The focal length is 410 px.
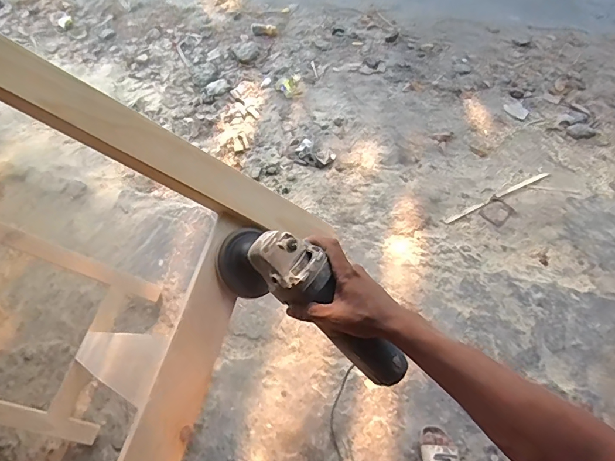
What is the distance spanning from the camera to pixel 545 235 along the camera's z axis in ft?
5.30

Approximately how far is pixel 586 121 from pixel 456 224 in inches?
38.00

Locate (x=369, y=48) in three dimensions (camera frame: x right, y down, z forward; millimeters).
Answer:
(343, -1004, 2249)

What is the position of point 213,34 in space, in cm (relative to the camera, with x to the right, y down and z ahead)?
(-55.6, -116.1, 241.4)

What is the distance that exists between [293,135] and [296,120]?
9.9 centimetres

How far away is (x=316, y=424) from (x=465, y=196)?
1.08 metres

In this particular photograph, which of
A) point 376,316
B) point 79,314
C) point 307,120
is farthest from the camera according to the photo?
point 307,120

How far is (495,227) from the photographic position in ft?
5.36

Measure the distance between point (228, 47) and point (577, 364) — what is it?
7.381 ft

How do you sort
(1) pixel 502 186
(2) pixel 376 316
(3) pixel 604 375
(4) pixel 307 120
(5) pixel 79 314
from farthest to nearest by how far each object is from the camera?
(4) pixel 307 120 > (1) pixel 502 186 > (5) pixel 79 314 > (3) pixel 604 375 > (2) pixel 376 316

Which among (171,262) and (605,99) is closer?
(171,262)

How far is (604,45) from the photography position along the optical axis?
2.23m

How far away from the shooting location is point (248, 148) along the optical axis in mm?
1983

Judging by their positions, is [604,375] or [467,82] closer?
[604,375]

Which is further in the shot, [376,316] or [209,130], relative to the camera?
[209,130]

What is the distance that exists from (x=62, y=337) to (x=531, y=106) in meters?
2.34

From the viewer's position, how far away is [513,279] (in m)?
1.50

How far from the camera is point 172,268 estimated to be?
5.343ft

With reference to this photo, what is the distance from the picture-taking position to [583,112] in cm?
201.0

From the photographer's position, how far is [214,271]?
21.05 inches

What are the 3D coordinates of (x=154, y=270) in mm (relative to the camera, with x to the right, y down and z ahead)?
(-611, 161, 1637)

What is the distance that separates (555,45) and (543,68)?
0.20 metres

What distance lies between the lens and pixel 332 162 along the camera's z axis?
6.101 feet
